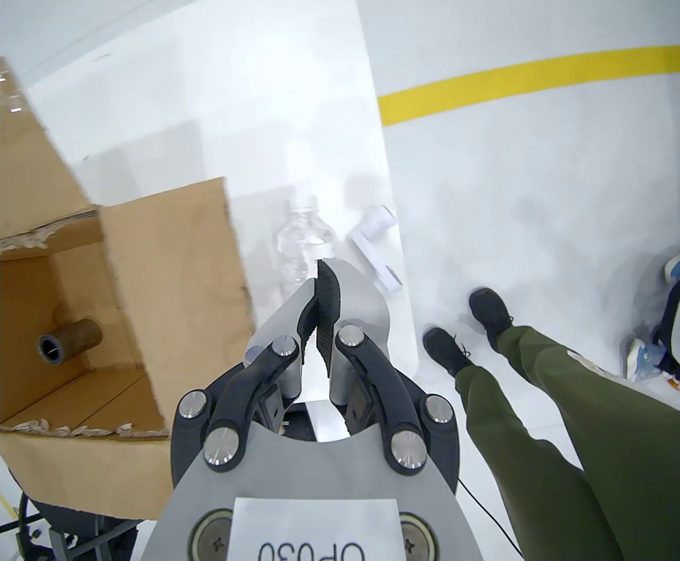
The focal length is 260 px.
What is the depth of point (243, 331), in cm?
21.2
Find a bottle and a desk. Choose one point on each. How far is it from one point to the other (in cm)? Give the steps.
Bottle: at (304, 243), depth ~ 35.9 cm
Desk: at (238, 121), depth ~ 33.5 cm
Offset across the image ~ 18.2 cm
Depth offset = 35.9 - 33.5 = 2.4 cm
Distance = sqrt(offset across the image**2 + depth offset**2) = sqrt(18.2**2 + 2.4**2) = 18.4 cm
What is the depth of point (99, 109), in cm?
34.7
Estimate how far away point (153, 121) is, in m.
0.34
